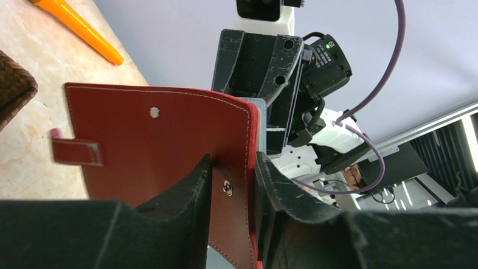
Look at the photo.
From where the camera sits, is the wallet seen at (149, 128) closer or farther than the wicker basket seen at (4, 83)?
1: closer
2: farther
1
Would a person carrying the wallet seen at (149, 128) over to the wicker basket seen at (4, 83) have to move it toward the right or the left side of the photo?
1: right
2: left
2
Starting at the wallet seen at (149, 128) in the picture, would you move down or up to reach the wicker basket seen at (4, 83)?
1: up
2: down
1
